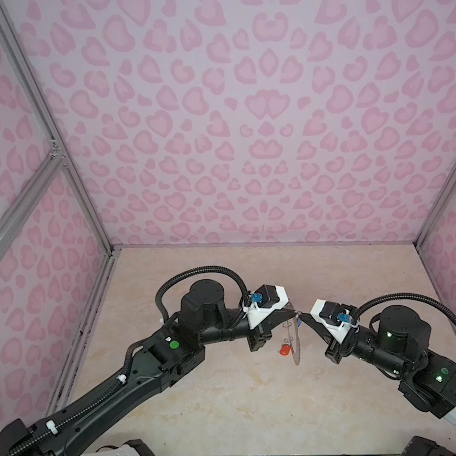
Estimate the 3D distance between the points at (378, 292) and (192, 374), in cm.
65.3
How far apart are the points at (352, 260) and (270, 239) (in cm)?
31.3
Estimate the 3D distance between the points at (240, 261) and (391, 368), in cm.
72.1
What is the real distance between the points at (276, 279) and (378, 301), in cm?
64.0
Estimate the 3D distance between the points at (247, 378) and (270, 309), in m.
0.426
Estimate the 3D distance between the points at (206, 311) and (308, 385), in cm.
50.5
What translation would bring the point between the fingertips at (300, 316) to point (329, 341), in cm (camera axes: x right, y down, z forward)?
4.6, 4.3, -4.6
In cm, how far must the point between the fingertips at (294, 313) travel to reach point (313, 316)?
9.3
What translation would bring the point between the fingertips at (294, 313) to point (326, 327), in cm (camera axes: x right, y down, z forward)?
4.0, 1.1, -9.4
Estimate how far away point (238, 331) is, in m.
0.586
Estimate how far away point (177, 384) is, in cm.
89.9
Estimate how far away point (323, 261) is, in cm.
118.4
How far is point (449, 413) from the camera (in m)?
0.489
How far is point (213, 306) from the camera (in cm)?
51.9
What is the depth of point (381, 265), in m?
1.174
